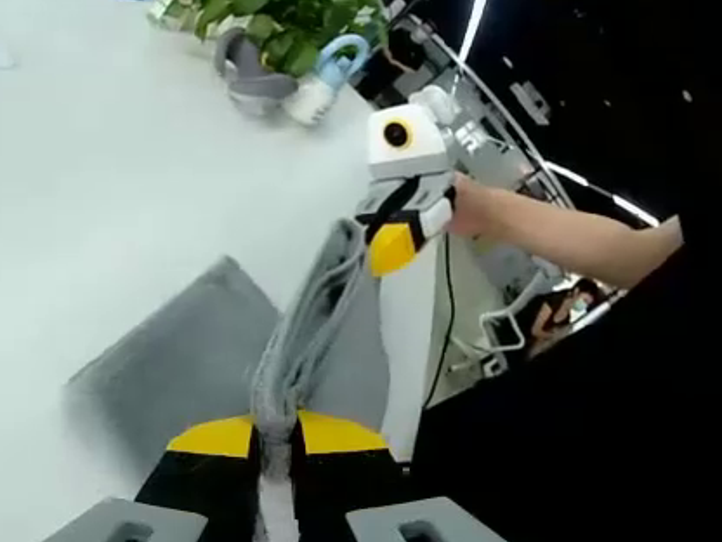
### camera to the spot at <216, 370> longer than camera to the spot at <72, 407>?
yes

### Pick the farther one: the spot at <111, 346> or the spot at <415, 280>.
spot at <415, 280>

### The spot at <308, 54> is how far from the camera in centimetres? Leave out the unit.
53.5

### Estimate the camera's range to the spot at <73, 317>. Report lengths in centimetres. Leave out the unit.
16.4

